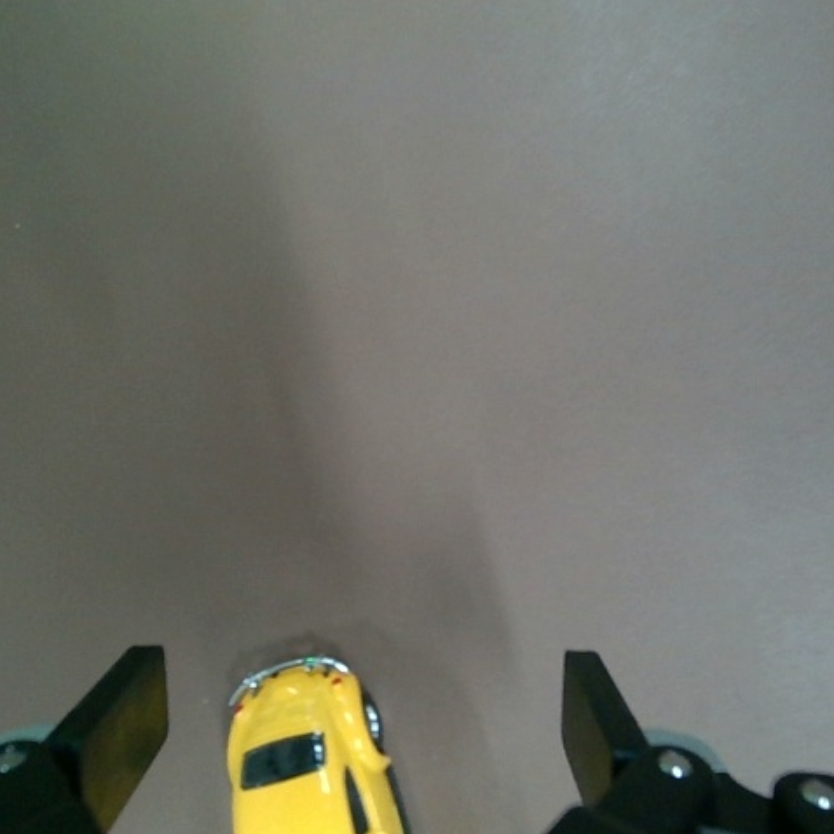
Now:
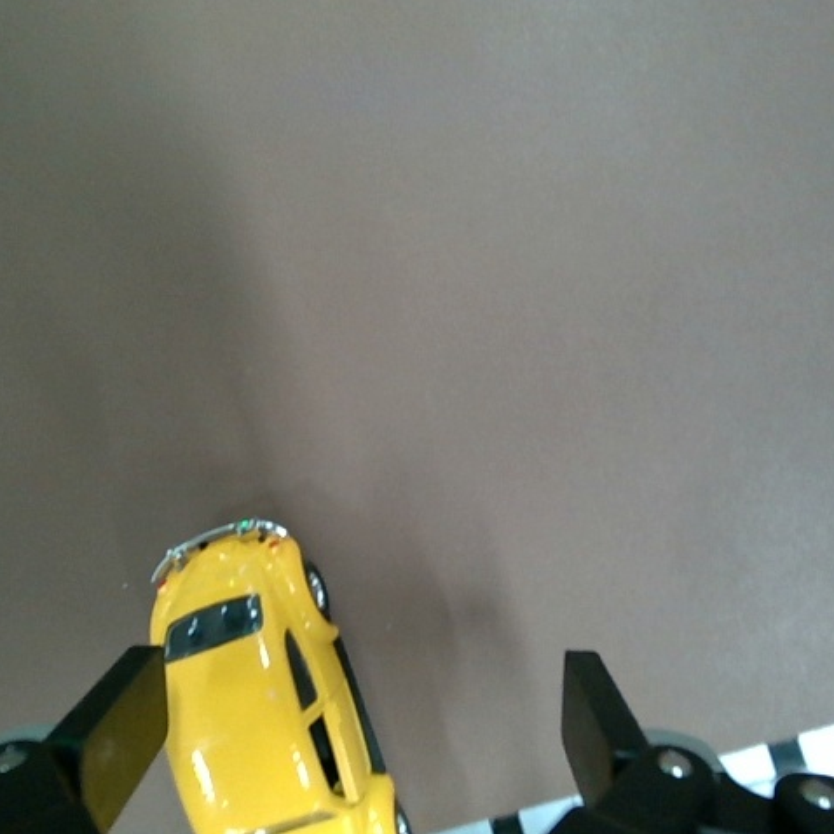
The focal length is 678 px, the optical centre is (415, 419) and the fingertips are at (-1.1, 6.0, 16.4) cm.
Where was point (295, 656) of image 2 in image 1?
[353, 790]
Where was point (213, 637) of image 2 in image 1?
[283, 771]
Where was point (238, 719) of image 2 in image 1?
out of view
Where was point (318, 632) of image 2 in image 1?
[372, 763]
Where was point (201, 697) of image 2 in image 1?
[271, 825]
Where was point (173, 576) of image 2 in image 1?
[248, 702]
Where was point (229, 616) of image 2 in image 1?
[296, 752]
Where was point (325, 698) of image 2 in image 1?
[377, 827]
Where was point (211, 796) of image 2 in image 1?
out of view
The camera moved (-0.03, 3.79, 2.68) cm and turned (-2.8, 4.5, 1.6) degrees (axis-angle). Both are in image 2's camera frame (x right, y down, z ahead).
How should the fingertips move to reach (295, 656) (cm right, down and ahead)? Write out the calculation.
Match in image 1: (353, 790)
Lens distortion: small
With the camera's turn undone = (353, 790) rotated by (2.8, -4.5, -1.6) degrees = (311, 754)
Parallax in y = 754 - 656 = 98 px
Pixels from centre = 754 - 419 = 335 px
Depth = (focal length * move down - pixels from centre * move ahead) / parallax = (678 * 3.79 - 335 * 2.68) / 98 = (2569.62 - 897.8) / 98 = 1671.82 / 98 = 17.1 cm
Right of the camera = (x - centre x) * depth / focal length = (295 - 415) * 17.1 / 678 = -3.0 cm
Down from the camera = (y - centre y) * depth / focal length = (656 - 419) * 17.1 / 678 = 6.0 cm
Offset = (right, down, depth) - fingertips = (-3.0, 6.0, 17.1) - (-1.1, 6.0, 16.4) = (-1.9, 0.0, 0.7) cm
Is that point where the fingertips would close? maybe
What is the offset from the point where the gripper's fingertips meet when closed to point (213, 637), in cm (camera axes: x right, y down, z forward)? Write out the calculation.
Match in image 1: (283, 771)
Lens distortion: small
With the camera's turn undone = (283, 771) rotated by (2.8, -4.5, -1.6) degrees = (240, 740)
Parallax in y = 740 - 637 = 103 px
Pixels from centre = 740 - 419 = 321 px
Depth = (focal length * move down - pixels from centre * move ahead) / parallax = (678 * 3.79 - 321 * 2.68) / 103 = (2569.62 - 860.28) / 103 = 1709.34 / 103 = 16.6 cm
Right of the camera = (x - centre x) * depth / focal length = (213 - 415) * 16.6 / 678 = -4.9 cm
Down from the camera = (y - centre y) * depth / focal length = (637 - 419) * 16.6 / 678 = 5.3 cm
Offset = (right, down, depth) - fingertips = (-4.9, 5.3, 16.6) - (-1.1, 6.0, 16.4) = (-3.8, -0.7, 0.2) cm
Is that point where the fingertips would close? maybe
